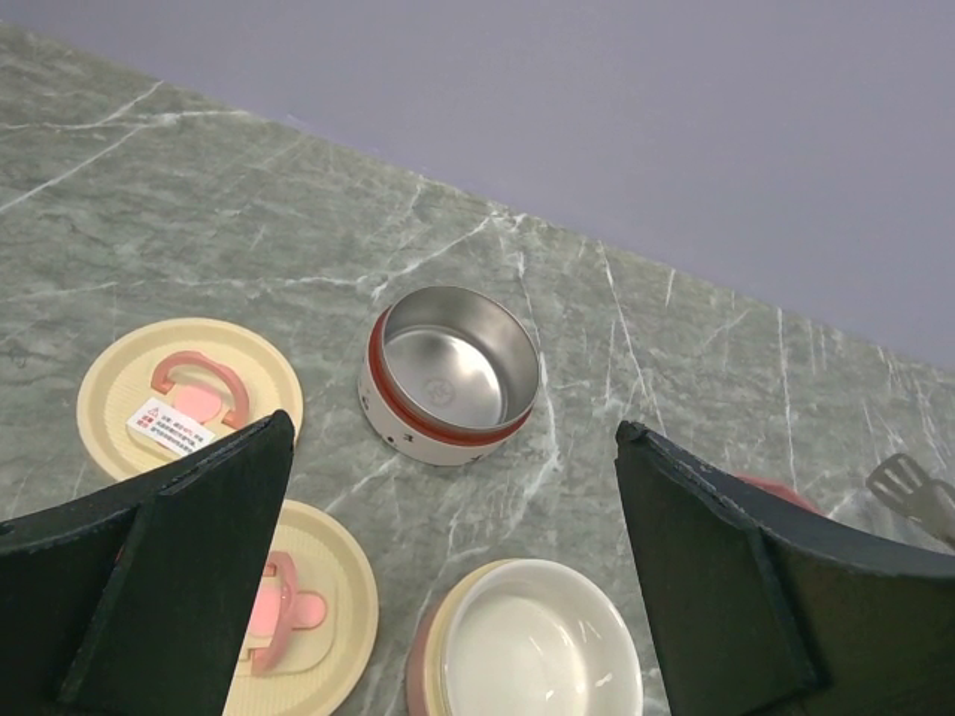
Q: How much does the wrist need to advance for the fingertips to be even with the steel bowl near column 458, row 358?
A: 192 millimetres
